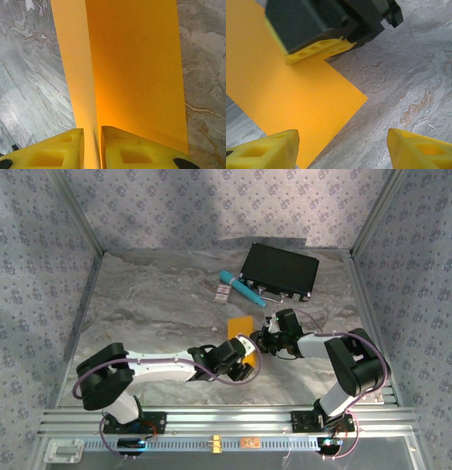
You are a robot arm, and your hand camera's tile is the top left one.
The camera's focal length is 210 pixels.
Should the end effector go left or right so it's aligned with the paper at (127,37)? right
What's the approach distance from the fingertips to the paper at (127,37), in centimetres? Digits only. 1.6
